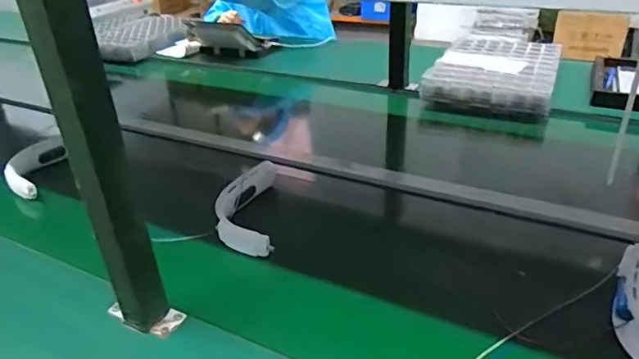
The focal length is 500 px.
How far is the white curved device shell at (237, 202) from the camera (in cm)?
80.2
